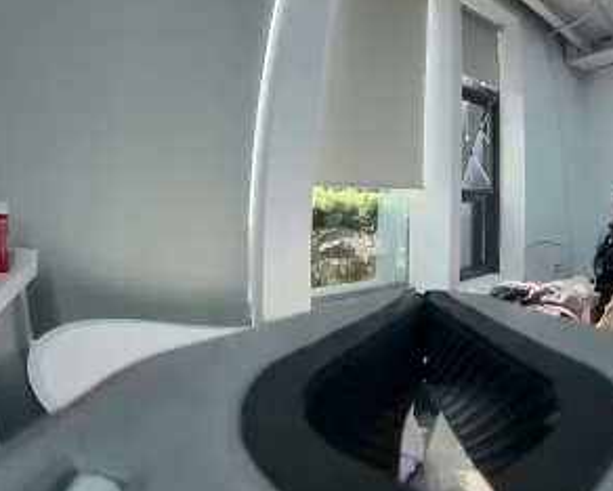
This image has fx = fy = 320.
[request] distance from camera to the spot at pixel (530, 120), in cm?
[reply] 189.6 centimeters
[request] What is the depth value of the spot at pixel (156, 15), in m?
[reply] 1.132 meters
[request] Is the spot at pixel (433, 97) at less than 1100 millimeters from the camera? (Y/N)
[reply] N
